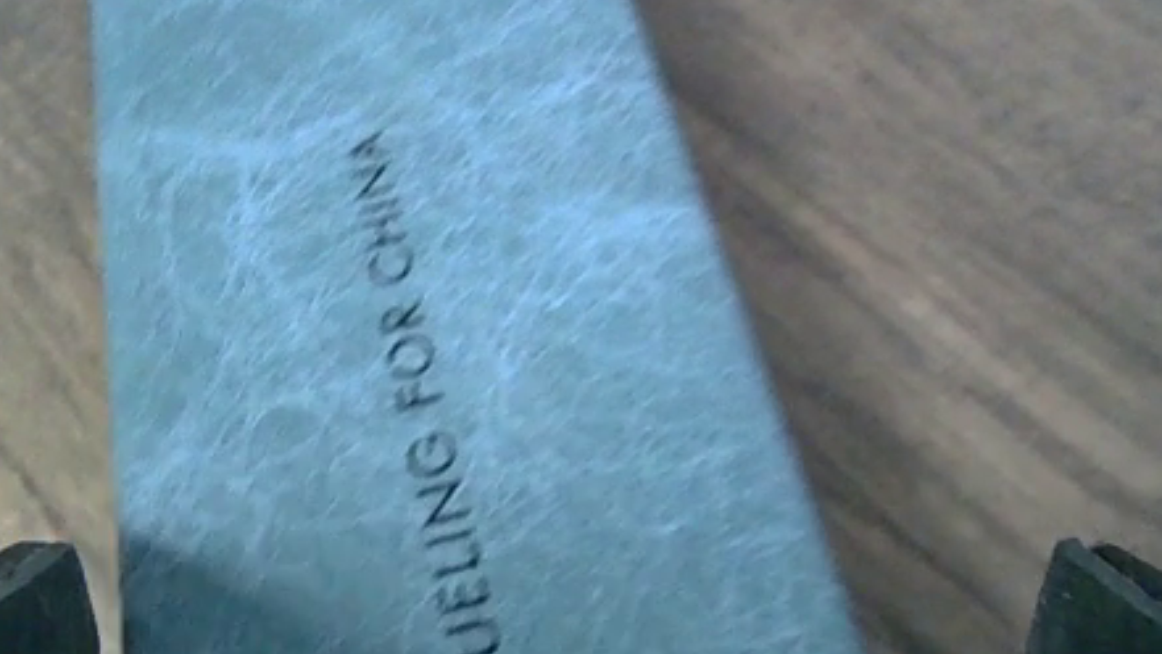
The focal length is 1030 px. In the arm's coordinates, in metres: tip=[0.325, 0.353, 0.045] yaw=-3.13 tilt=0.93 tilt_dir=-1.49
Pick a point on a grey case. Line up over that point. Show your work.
Grey case: pixel (483, 592)
Going straight down, the gripper lands at: (562, 606)
Gap right in the image ≈ -0.006 m
Gap up in the image ≈ 0.001 m
Image right, in the arm's axes = (cos(yaw), sin(yaw)) = (cos(-3.13), sin(-3.13)) = (-1.000, -0.012)
Image up, in the arm's axes = (-sin(yaw), cos(yaw)) = (0.012, -1.000)
Move = gap right × image right + gap up × image up = -0.006 × (-1.000, -0.012) + 0.001 × (0.012, -1.000) = (0.006, -0.001) m
New position = tip + move = (0.325, 0.353) + (0.006, -0.001) = (0.331, 0.352) m
Length of the move = √(0.006² + (-0.001)²) = 0.006 m
Lined up to begin with (within 0.02 m)? 0.006 < 0.02, so yes
